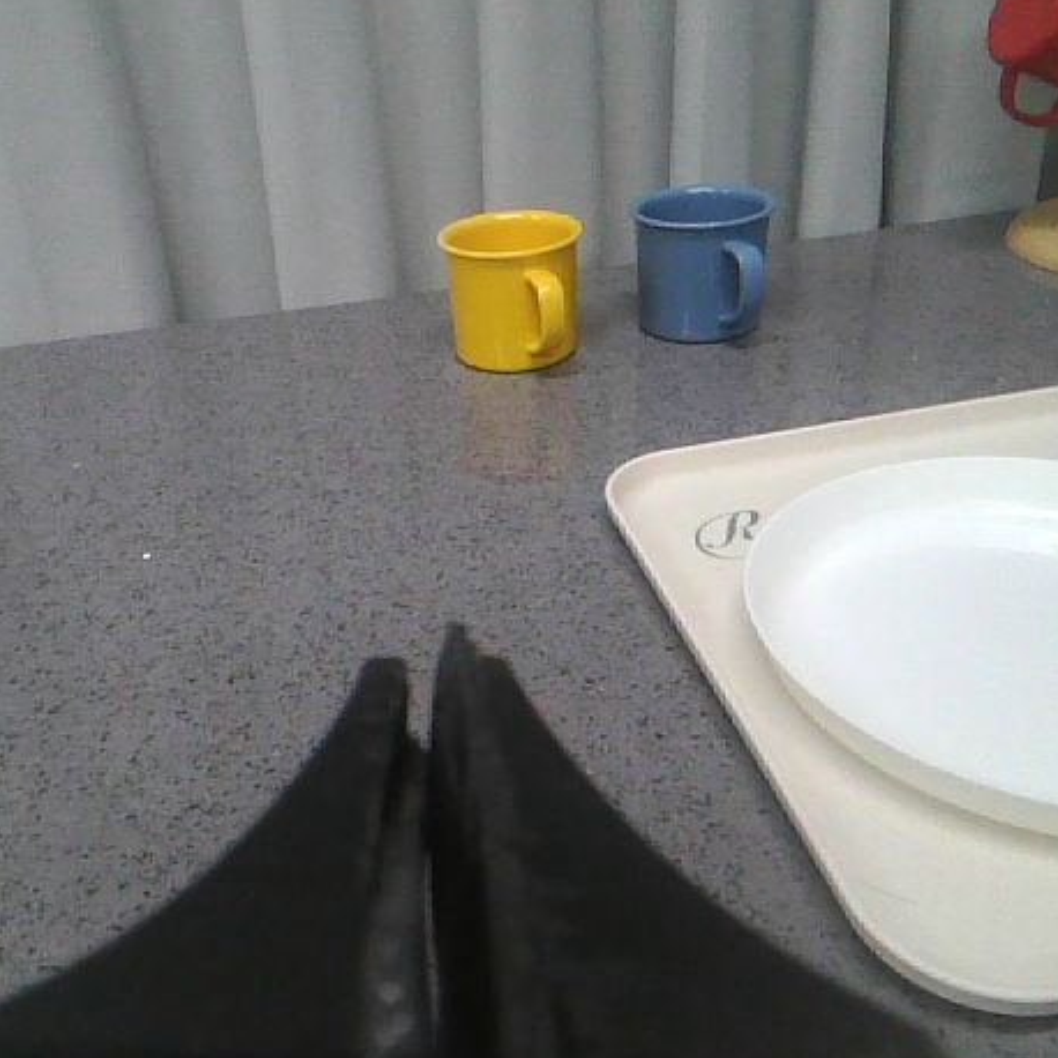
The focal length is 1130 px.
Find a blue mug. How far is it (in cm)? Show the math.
Pixel: (703, 232)
Endpoints: (638, 263), (763, 263)
Size in pixels = 763 - 638 = 125 px
True size ≈ 7.0 cm
Depth = focal length * true size / size in pixels = 1130 * 7.0 / 125 = 63.3 cm
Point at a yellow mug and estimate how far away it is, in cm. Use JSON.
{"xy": [513, 259], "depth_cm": 57.1}
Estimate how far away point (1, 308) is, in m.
0.696
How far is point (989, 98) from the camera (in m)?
0.736
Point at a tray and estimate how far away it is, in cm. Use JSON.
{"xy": [1006, 918], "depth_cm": 27.9}
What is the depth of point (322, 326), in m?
0.698
